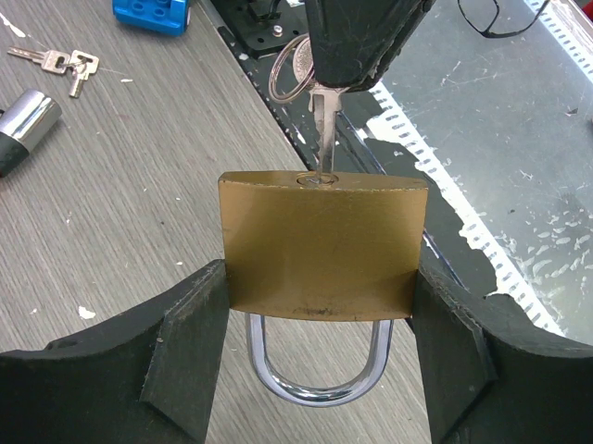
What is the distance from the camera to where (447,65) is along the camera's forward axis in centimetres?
44.8

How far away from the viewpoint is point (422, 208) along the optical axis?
0.124 meters

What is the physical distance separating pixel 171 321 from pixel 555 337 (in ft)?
0.268

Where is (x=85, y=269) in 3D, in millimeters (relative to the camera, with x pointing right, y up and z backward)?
(-135, -31, -266)

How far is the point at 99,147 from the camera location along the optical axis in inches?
11.84

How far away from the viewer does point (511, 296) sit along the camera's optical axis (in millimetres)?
345

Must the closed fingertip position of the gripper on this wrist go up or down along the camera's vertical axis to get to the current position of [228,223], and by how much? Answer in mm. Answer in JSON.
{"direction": "up", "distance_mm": 18}

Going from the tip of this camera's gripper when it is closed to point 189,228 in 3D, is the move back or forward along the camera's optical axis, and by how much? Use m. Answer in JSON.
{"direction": "forward", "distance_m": 0.146}

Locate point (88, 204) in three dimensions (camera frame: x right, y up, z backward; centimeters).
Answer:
(-14.1, 1.2, -28.3)

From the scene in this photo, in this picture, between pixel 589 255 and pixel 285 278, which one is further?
pixel 589 255

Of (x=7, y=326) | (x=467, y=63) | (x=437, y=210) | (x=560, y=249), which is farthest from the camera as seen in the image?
(x=467, y=63)

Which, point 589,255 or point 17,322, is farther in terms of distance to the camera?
point 589,255

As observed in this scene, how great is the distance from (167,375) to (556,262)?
0.404 metres

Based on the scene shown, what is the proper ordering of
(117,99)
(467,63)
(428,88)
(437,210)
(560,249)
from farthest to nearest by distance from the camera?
(467,63) > (428,88) > (560,249) > (437,210) > (117,99)

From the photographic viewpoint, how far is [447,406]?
0.320 ft

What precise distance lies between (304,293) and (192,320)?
42 millimetres

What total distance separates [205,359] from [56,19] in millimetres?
339

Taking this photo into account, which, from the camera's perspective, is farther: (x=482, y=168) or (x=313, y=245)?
(x=482, y=168)

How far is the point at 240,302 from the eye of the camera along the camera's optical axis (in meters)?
0.143

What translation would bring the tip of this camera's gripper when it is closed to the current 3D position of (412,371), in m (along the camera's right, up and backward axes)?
(0.080, -0.095, -0.147)

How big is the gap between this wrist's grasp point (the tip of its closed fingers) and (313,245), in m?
0.024

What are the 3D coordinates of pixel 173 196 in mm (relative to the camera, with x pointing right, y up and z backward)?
(-89, 19, -301)

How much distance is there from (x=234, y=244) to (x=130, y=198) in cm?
18.7

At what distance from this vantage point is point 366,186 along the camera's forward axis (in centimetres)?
12.4

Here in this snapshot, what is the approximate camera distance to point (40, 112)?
280mm

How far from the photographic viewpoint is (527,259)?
0.367m

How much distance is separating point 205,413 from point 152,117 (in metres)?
0.261
